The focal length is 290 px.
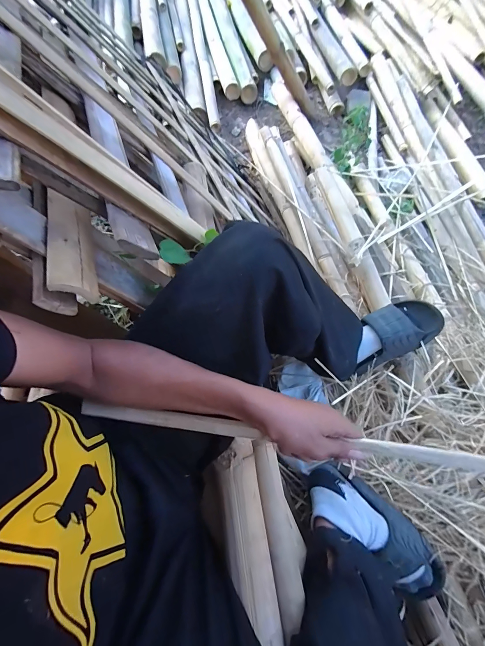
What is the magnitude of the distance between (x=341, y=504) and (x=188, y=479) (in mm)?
246

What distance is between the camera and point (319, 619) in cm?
33.5

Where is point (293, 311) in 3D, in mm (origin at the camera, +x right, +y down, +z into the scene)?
(68, -15, 379)

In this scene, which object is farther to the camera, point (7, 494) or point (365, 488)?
point (365, 488)

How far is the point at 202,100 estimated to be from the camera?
1452 mm

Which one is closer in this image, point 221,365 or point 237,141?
point 221,365

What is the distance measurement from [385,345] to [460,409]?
7.89 inches

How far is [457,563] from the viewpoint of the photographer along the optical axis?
18.55 inches

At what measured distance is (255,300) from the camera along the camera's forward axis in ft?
1.036

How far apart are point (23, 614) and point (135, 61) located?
45.94 inches

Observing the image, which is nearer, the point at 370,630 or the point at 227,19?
the point at 370,630

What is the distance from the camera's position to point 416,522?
1.654 feet

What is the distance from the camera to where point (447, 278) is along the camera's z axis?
2.824 feet

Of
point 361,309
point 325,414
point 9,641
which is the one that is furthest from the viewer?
point 361,309

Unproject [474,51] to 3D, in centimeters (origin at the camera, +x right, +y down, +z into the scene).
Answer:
(117.2, -136.7, 141.4)

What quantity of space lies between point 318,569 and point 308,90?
1.958 metres

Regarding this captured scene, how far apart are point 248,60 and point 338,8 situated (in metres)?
0.738

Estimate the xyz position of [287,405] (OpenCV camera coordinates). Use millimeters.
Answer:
(50, 90, 311)

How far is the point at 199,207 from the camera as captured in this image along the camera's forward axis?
1.955 feet

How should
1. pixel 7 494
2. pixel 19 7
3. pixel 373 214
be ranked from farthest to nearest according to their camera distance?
1. pixel 373 214
2. pixel 19 7
3. pixel 7 494

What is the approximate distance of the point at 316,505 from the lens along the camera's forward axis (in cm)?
45.1

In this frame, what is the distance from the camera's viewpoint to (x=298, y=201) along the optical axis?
3.001 ft

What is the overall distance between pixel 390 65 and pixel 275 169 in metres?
1.091
